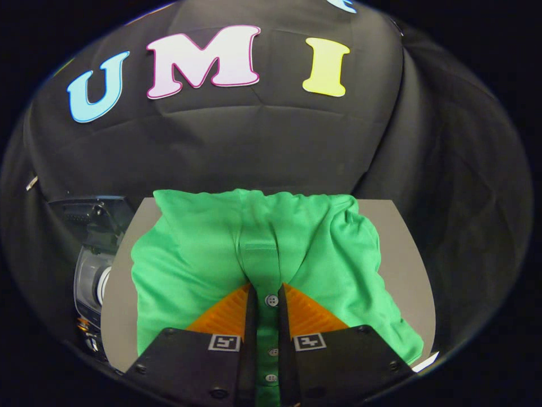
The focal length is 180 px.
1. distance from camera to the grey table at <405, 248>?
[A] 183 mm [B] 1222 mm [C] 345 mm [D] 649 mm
A
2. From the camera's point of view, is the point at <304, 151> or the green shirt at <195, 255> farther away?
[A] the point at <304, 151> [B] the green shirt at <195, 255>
A
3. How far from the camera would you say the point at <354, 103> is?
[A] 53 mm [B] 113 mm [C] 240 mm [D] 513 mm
D
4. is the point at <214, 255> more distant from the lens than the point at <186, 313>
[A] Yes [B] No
A
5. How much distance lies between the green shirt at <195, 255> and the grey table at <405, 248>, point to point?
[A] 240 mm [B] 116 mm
A
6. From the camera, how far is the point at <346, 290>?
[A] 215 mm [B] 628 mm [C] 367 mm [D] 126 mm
D
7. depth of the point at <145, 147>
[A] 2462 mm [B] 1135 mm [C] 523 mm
C
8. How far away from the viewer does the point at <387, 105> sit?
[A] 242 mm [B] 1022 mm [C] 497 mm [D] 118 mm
C
